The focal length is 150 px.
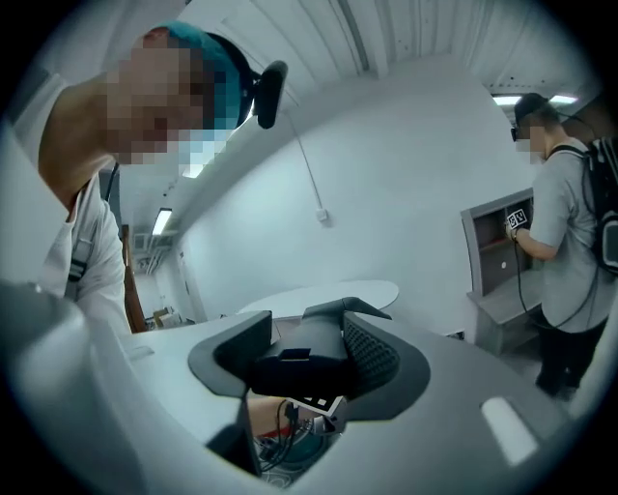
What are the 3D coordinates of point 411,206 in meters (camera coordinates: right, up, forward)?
(0.753, 0.270, 0.938)

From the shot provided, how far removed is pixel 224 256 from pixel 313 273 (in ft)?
5.07

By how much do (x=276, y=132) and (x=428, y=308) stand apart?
2281mm

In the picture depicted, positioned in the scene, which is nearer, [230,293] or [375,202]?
[375,202]

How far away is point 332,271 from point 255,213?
3.664 feet

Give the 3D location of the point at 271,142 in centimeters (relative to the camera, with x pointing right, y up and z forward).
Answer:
(-44.0, 116.2, 147.3)

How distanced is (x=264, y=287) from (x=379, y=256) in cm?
136.0

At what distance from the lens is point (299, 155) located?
1.32 meters

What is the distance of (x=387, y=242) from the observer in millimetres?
1042

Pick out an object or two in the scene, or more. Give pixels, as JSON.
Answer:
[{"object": "black nozzle", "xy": [289, 367]}]

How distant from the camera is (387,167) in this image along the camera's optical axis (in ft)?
3.23

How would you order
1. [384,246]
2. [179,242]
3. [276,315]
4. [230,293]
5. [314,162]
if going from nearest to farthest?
[276,315]
[384,246]
[314,162]
[230,293]
[179,242]

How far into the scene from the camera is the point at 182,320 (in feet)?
12.46

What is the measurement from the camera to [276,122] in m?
1.42

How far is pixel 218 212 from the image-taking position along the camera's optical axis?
207.1 centimetres

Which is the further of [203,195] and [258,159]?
[203,195]

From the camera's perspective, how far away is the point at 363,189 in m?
1.09

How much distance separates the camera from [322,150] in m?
1.21
